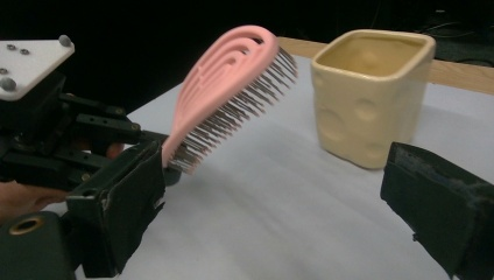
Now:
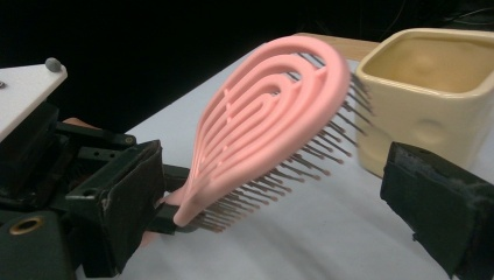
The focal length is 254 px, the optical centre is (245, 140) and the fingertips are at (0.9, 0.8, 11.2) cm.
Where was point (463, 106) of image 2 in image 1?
[387, 87]
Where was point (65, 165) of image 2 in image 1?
[67, 125]
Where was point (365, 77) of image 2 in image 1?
[317, 66]
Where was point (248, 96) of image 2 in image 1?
[215, 68]
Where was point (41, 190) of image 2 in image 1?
[47, 142]
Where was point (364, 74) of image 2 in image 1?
[317, 63]
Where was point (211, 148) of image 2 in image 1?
[187, 108]
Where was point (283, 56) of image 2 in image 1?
[239, 39]
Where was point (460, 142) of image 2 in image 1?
[389, 118]
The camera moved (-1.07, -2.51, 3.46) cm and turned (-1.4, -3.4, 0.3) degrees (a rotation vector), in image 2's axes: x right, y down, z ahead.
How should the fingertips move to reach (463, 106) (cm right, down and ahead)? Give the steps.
Same point in image 1: (387, 87)
Lens distortion: small
Corrected for the turn = (387, 87) rotated by (1.4, 3.4, -0.3) degrees = (408, 78)
Disparity in x = 408 - 463 = -55 px
Pixels from centre = 408 - 245 = 163 px
Depth = (focal length * move right - pixels from centre * move ahead) / disparity = (254 * (-1.07) - 163 * 3.46) / (-55) = (-271.78 - 563.98) / (-55) = -835.76 / (-55) = 15.2 cm
Right of the camera ≈ 13.2 cm
Down from the camera ≈ -2.0 cm
From the fingertips = (right, down, depth) - fingertips = (13.2, -2.0, 15.2) - (0.9, 0.8, 11.2) = (12.3, -2.8, 4.0) cm
Between the fingers? no
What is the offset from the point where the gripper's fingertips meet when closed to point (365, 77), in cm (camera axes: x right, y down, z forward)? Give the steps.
Same point in image 1: (317, 66)
Lens distortion: small
Corrected for the turn = (317, 66) rotated by (1.4, 3.4, -0.3) degrees = (334, 57)
Disparity in x = 334 - 365 = -31 px
Pixels from centre = 334 - 245 = 89 px
Depth = (focal length * move right - pixels from centre * move ahead) / disparity = (254 * (-1.07) - 89 * 3.46) / (-31) = (-271.78 - 307.94) / (-31) = -579.72 / (-31) = 18.7 cm
Right of the camera = (x - centre x) * depth / focal length = (365 - 245) * 18.7 / 254 = 8.8 cm
Down from the camera = (y - centre y) * depth / focal length = (77 - 140) * 18.7 / 254 = -4.6 cm
From the fingertips = (right, down, depth) - fingertips = (8.8, -4.6, 18.7) - (0.9, 0.8, 11.2) = (7.9, -5.4, 7.5) cm
Between the fingers? no
